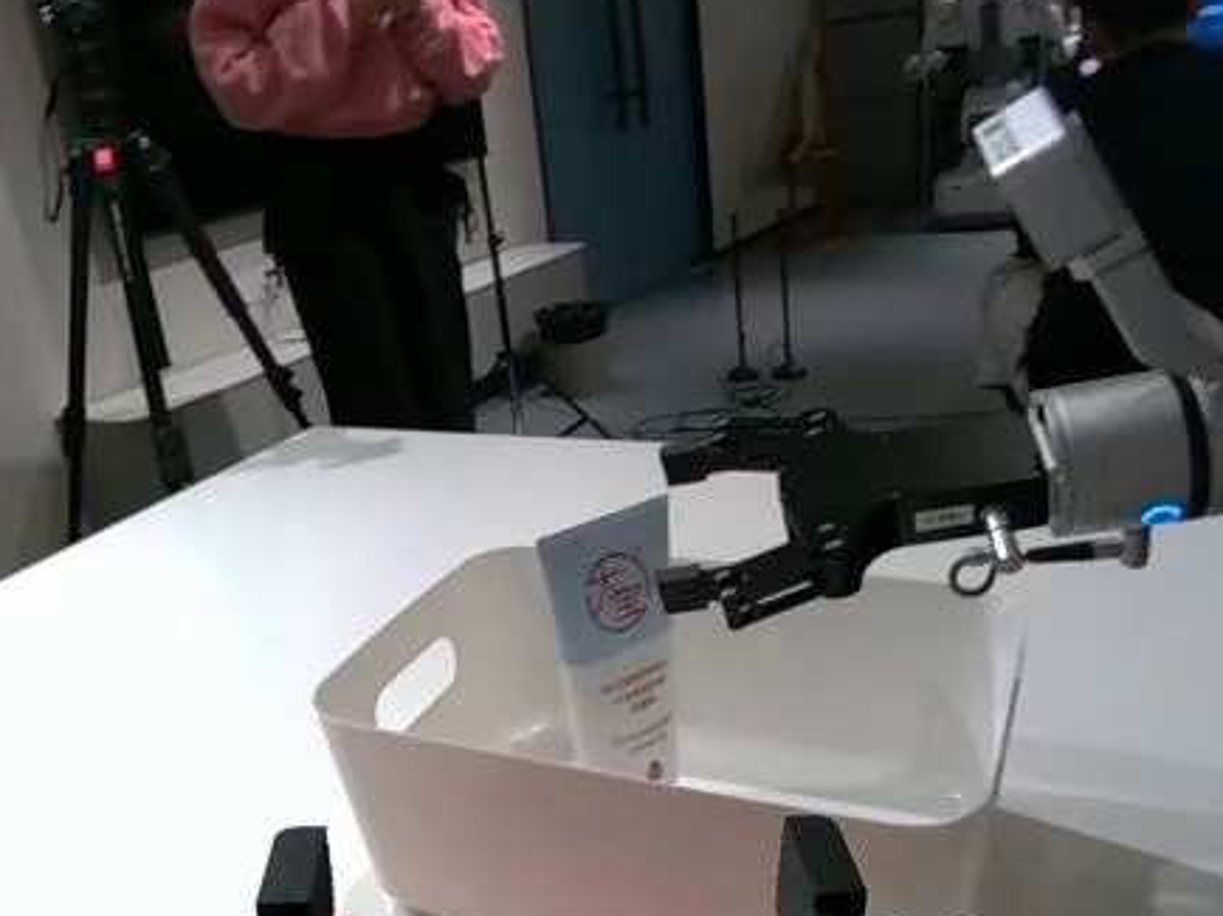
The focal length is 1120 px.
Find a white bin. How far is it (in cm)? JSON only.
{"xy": [863, 711], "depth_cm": 59.5}
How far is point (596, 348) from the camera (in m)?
3.418
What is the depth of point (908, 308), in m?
4.168
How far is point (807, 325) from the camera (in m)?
4.069
